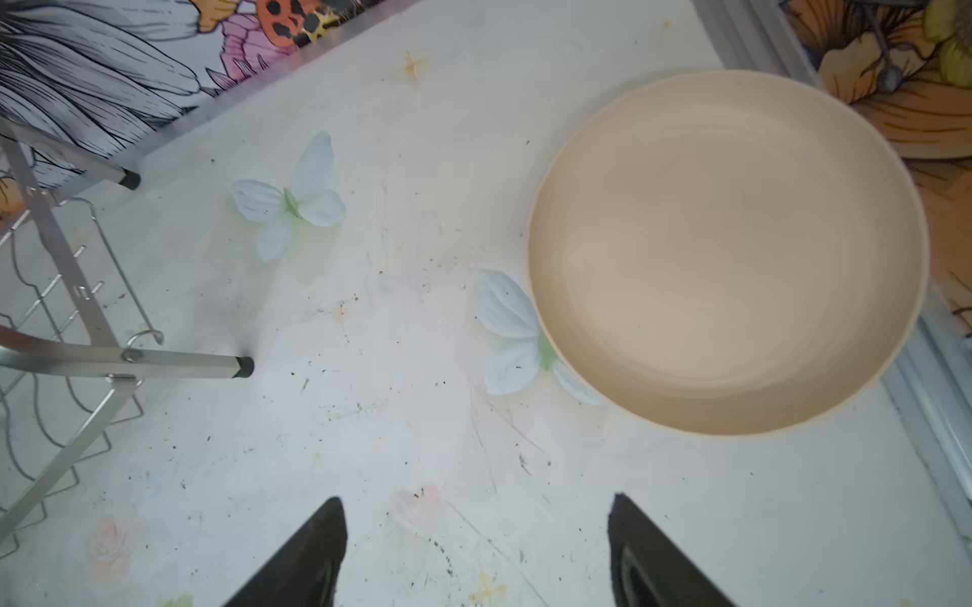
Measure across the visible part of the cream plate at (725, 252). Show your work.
Physical size ≈ 19.2 cm
Edge pixels: (728, 70), (728, 435)
Size in the image = 435 - 70 = 365 px
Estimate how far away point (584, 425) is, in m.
0.218
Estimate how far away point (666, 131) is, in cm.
22.1
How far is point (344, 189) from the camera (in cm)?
28.0
